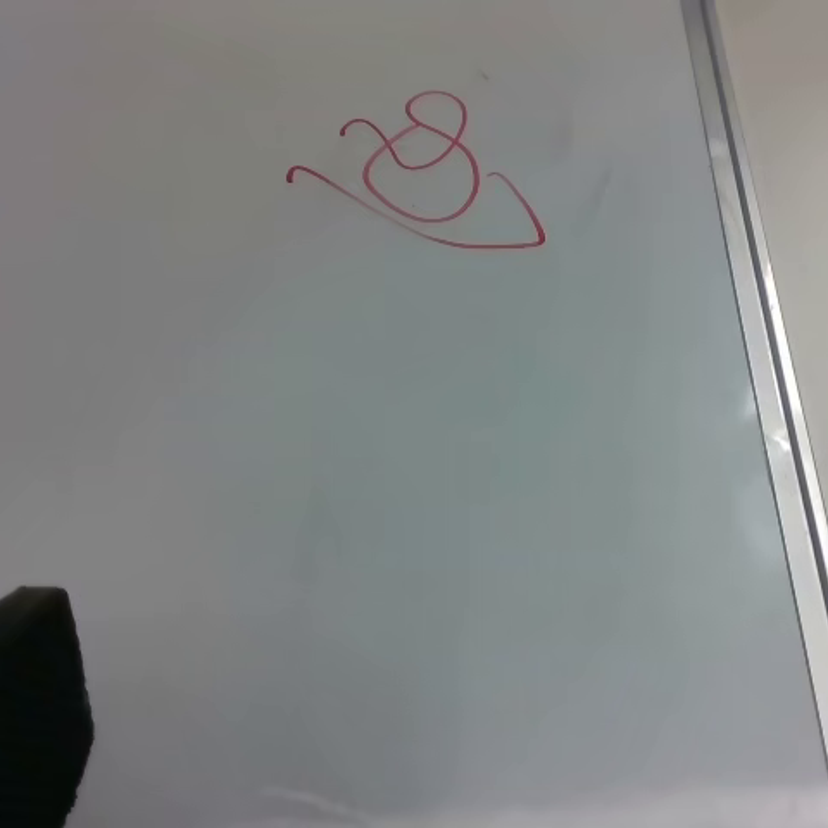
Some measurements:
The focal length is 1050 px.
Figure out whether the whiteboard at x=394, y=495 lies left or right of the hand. Left, that's it.
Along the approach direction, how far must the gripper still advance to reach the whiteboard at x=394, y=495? 311 millimeters from the fingertips.
